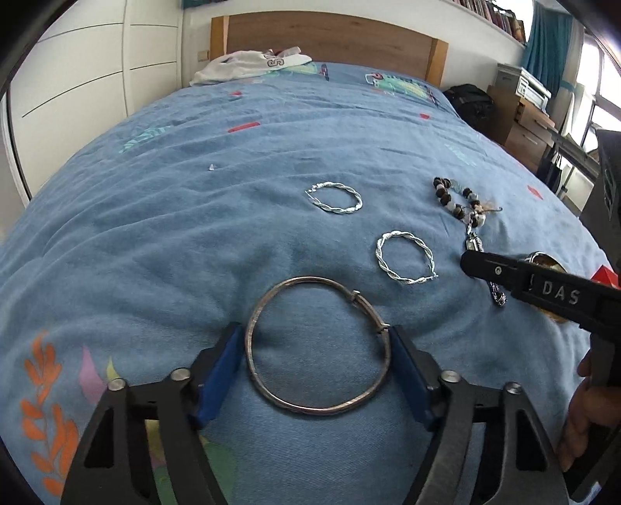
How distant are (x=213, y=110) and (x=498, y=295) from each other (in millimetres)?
500

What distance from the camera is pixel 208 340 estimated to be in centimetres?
9.6

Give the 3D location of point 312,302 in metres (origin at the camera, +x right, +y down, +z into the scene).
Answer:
(-0.001, 0.018, 0.116)

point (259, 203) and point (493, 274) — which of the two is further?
point (259, 203)

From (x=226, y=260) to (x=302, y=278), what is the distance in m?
0.044

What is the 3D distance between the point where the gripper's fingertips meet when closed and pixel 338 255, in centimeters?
4.2

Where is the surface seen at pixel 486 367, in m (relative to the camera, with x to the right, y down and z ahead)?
(0.094, 0.056, 0.097)

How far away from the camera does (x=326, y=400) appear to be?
87mm

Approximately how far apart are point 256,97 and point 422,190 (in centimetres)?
45.2

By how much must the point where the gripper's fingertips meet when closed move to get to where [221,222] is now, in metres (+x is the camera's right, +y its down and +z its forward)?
(-0.060, -0.062, 0.013)

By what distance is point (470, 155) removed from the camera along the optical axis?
0.346 metres

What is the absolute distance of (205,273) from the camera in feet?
0.385

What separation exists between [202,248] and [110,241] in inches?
3.16

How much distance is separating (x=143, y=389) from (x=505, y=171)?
0.590 m

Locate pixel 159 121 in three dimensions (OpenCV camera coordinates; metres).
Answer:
(-0.310, -0.284, 0.337)

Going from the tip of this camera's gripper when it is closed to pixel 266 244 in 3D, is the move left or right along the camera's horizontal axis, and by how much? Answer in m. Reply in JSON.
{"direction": "left", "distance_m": 0.027}

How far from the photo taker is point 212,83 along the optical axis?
791 mm

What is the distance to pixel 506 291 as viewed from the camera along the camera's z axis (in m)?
0.130

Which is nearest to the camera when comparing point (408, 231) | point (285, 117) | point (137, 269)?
point (137, 269)

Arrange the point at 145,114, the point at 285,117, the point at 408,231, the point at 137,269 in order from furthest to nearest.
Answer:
the point at 145,114 → the point at 285,117 → the point at 408,231 → the point at 137,269

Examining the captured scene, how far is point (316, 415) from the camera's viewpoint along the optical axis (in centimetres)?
8.2

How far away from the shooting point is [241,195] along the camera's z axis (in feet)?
0.533

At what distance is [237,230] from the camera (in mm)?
139

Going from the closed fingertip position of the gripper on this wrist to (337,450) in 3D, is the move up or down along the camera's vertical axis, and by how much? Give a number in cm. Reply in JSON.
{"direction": "down", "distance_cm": 3.8}

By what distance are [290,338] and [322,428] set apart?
4.2 centimetres

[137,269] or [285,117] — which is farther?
[285,117]
